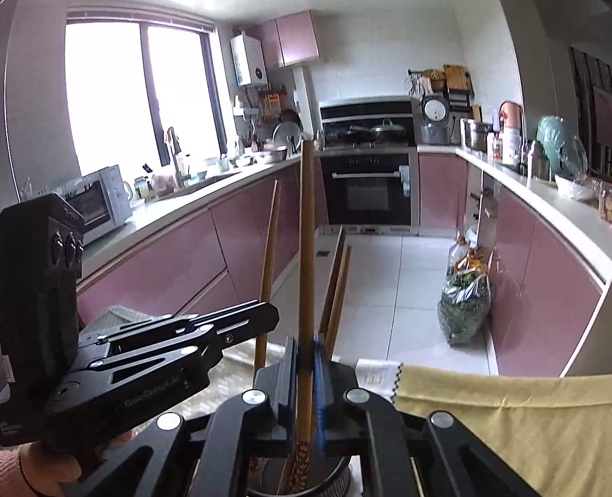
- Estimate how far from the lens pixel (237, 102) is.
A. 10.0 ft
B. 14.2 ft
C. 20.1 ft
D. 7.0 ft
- D
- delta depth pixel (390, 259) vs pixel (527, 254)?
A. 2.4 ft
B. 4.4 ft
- B
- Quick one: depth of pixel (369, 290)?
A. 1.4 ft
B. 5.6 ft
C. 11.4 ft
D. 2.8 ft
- B
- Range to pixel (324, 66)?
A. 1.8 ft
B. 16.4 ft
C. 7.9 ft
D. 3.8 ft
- C
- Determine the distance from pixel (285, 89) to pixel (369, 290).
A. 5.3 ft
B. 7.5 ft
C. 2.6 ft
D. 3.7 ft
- B
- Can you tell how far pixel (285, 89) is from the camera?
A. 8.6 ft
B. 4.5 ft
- A
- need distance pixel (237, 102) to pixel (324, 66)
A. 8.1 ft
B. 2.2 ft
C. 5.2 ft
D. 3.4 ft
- D
